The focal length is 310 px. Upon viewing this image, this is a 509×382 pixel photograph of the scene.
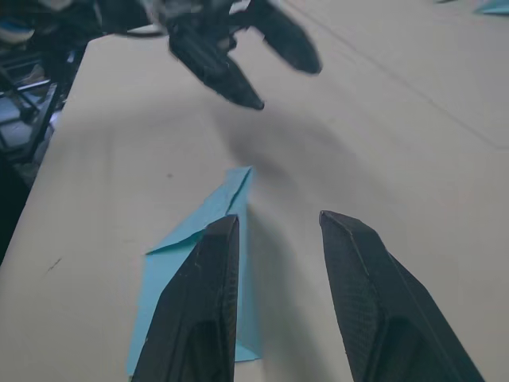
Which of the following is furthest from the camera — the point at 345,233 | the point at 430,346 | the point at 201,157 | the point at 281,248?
the point at 201,157

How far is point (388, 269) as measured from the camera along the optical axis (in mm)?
67

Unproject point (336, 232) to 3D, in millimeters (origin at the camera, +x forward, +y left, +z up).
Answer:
(86, -23, -12)

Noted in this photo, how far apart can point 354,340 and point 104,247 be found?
0.629ft

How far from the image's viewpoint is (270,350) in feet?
0.498

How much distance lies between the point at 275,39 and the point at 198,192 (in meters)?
0.121

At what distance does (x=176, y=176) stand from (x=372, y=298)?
0.213m

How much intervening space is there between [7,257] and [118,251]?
0.089 metres

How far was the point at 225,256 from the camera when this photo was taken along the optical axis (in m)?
0.072

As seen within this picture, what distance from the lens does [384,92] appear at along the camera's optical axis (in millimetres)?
298

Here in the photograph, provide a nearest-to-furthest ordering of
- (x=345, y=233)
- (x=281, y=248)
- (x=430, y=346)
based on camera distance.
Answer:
(x=430, y=346) → (x=345, y=233) → (x=281, y=248)

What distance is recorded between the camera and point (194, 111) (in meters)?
0.316

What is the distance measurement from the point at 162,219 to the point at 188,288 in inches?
6.58

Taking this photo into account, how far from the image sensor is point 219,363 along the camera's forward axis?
64 millimetres

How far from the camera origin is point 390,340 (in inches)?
2.37

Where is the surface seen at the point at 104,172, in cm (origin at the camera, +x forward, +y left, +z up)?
(27.5, 13.3, 1.5)

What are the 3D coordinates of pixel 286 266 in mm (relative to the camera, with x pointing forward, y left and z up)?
(182, -19, -46)

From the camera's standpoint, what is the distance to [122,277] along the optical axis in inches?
7.72

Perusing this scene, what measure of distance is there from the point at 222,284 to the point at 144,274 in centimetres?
14.6

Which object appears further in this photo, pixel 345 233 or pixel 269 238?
pixel 269 238

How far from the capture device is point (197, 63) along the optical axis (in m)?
0.192

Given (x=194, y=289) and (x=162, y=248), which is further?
(x=162, y=248)
